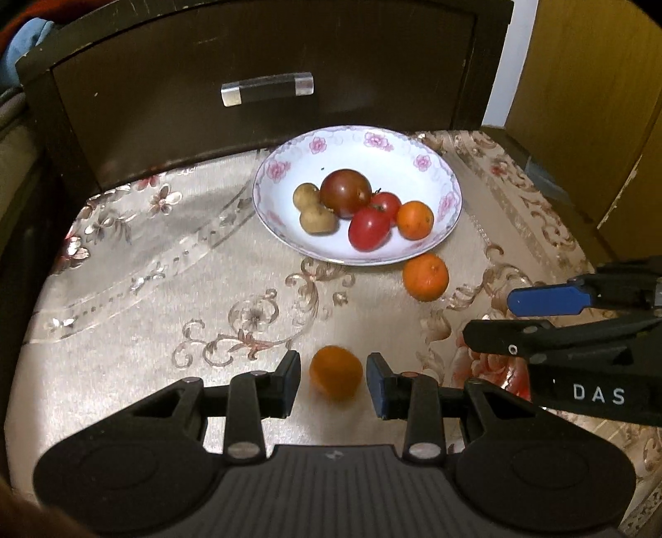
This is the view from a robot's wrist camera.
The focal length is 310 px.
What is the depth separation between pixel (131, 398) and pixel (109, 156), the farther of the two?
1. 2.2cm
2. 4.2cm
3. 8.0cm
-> 3.
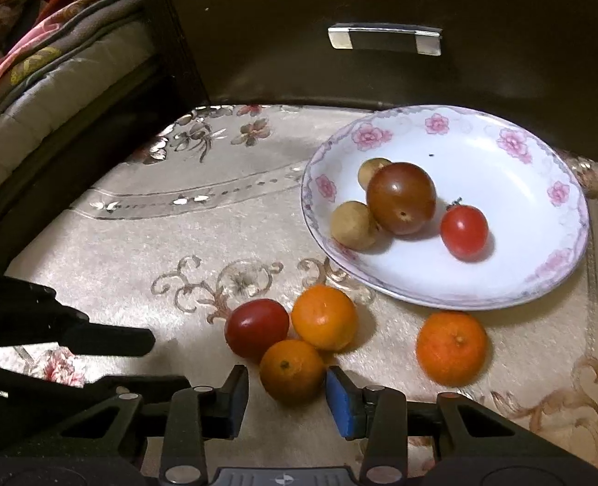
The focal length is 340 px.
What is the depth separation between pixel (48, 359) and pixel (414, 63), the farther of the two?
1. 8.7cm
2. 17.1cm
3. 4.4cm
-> 3.
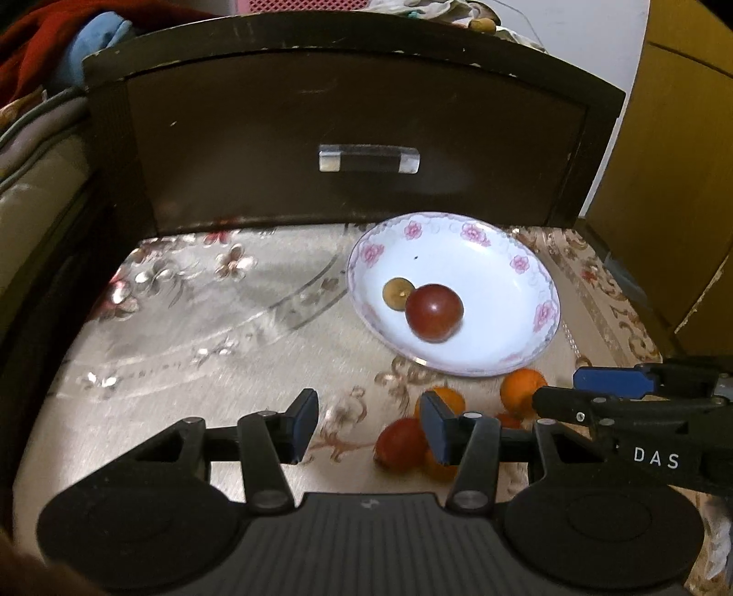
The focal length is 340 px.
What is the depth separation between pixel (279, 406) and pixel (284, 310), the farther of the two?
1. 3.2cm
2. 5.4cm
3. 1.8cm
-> 2.
